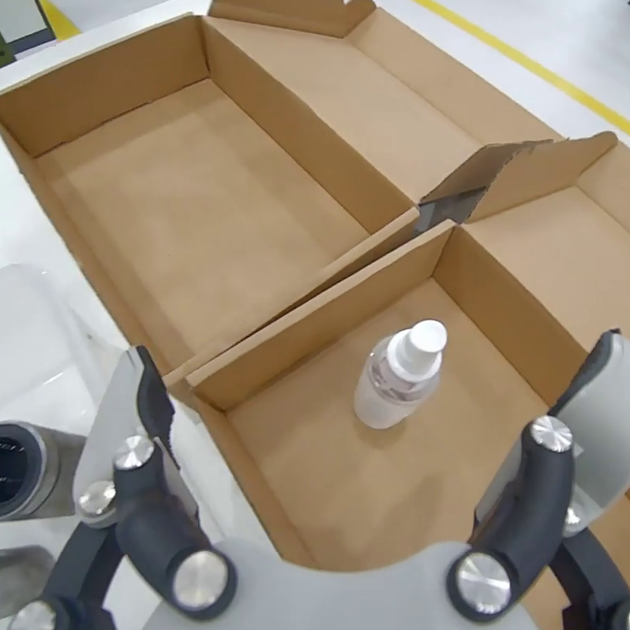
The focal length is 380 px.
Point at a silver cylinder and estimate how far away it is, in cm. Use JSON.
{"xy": [9, 471], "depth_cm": 20.9}
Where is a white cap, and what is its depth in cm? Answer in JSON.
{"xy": [419, 350], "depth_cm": 15.3}
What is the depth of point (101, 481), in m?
0.08
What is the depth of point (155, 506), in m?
0.07
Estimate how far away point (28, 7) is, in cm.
140.0
